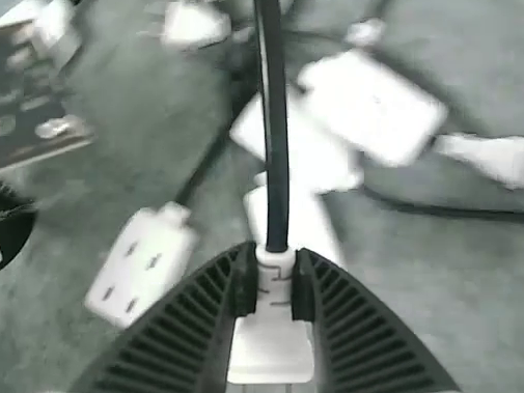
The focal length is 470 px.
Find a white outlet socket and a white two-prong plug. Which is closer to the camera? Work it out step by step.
White outlet socket: pixel (141, 261), depth: about 20.7 cm
White two-prong plug: pixel (268, 345), depth: about 13.0 cm
Compare the depths: 13.0 < 20.7
Answer: white two-prong plug
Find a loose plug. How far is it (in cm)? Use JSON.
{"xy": [495, 152], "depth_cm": 21.3}
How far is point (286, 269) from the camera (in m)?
0.124
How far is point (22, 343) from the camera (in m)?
0.227
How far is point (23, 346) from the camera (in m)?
0.227
